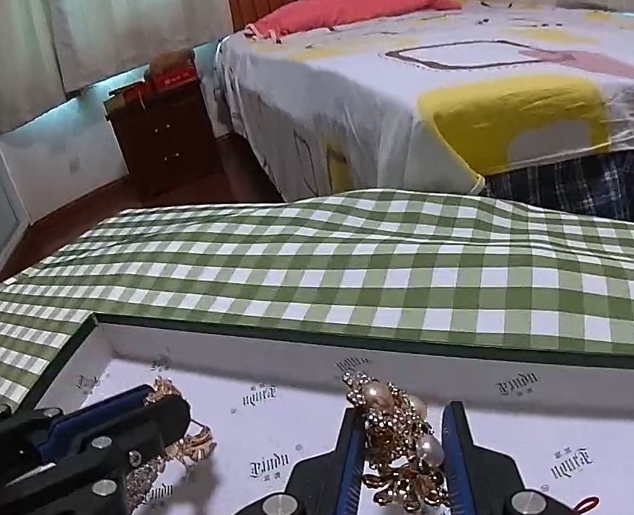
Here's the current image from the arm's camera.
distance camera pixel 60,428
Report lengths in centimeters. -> 12.5 cm
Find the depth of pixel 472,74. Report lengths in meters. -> 0.432 m
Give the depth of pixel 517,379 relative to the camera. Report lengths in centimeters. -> 16.4 cm
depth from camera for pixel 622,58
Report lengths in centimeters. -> 53.9 cm
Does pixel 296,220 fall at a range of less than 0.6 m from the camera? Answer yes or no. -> yes
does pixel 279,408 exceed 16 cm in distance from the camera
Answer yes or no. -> yes
